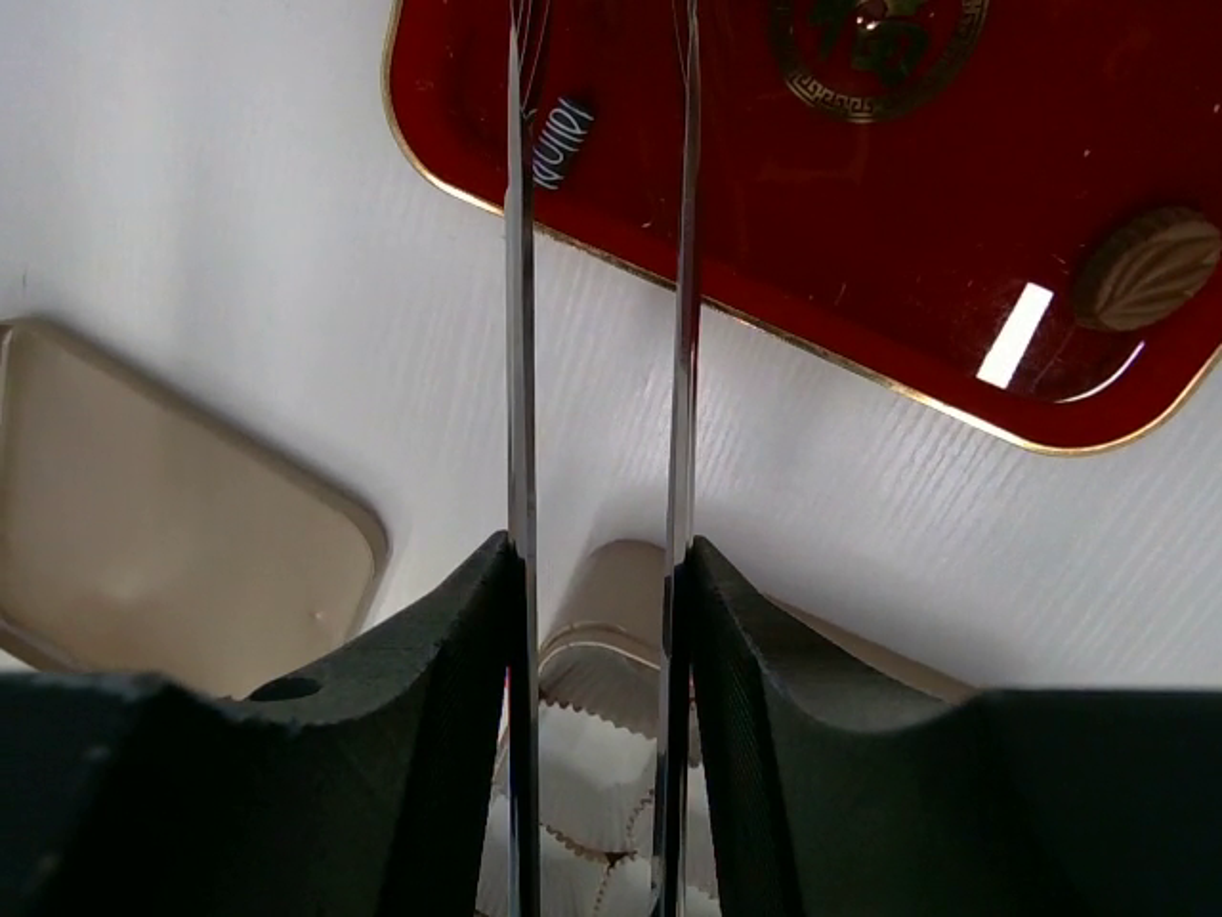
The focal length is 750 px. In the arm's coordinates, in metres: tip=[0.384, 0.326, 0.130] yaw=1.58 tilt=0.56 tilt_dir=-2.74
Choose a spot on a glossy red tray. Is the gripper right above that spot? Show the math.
Glossy red tray: pixel (860, 211)
Spot straight below the gripper: (682, 398)
Error right in the image ≈ 0.051 m
Error up in the image ≈ 0.061 m
Image right, in the arm's axes = (cos(yaw), sin(yaw)) = (cos(1.58), sin(1.58)) = (-0.009, 1.000)
Image up, in the arm's axes = (-sin(yaw), cos(yaw)) = (-1.000, -0.009)
Move = error right * image right + error up * image up = 0.051 * (-0.009, 1.000) + 0.061 * (-1.000, -0.009) = (-0.061, 0.050) m
Target = tip + move = (0.384, 0.326) + (-0.061, 0.050) = (0.323, 0.376) m
Length of the move = sqrt((-0.061)^2 + 0.050^2) = 0.079 m
Lined up (within 0.02 m)? 0.079 >= 0.02, so no
